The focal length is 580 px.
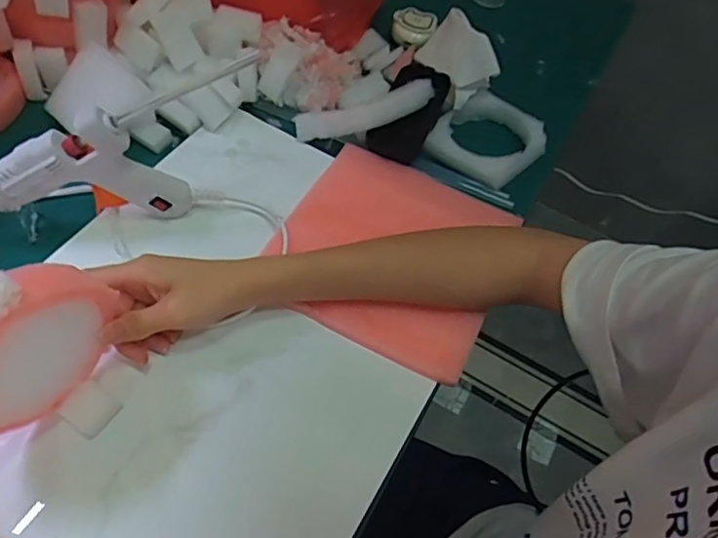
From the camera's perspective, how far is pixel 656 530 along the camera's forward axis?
0.298m

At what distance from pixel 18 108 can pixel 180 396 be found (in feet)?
1.053

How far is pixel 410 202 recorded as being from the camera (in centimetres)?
51.1

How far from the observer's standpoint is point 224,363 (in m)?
0.414

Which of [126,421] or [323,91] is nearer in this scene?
[126,421]

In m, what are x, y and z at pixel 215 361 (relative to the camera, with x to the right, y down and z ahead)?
(-0.102, 0.066, 0.415)

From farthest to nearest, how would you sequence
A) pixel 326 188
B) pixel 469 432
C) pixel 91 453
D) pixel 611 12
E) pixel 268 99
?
pixel 469 432
pixel 611 12
pixel 268 99
pixel 326 188
pixel 91 453

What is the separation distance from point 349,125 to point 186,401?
0.895ft

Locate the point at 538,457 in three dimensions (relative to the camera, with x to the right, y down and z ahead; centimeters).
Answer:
(36.8, 38.8, 119.9)

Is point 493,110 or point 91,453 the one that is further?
point 493,110

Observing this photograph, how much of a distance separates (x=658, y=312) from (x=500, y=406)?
3.124ft

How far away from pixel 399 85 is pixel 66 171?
0.298 meters

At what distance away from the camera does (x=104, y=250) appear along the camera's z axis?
451 mm

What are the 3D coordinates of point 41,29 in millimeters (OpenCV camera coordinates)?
(-281, -212, 516)

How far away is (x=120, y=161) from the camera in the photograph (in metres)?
0.418

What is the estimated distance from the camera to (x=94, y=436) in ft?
1.233

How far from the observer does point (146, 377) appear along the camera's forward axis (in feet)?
1.327

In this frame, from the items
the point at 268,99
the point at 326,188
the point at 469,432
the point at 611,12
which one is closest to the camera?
the point at 326,188

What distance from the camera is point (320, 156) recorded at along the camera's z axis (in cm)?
53.9

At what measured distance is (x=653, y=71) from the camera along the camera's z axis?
1031 millimetres

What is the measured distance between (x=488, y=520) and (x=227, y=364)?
298mm

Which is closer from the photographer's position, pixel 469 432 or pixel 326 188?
pixel 326 188

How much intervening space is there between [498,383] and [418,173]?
0.830 m
